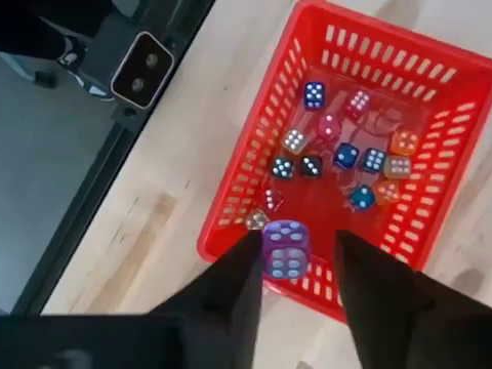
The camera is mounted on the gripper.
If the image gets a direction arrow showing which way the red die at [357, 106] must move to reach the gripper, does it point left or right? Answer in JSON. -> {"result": "left"}
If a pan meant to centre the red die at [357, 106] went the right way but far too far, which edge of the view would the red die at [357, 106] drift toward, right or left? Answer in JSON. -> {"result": "left"}
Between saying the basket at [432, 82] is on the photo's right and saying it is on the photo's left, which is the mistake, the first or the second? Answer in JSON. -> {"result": "the second"}
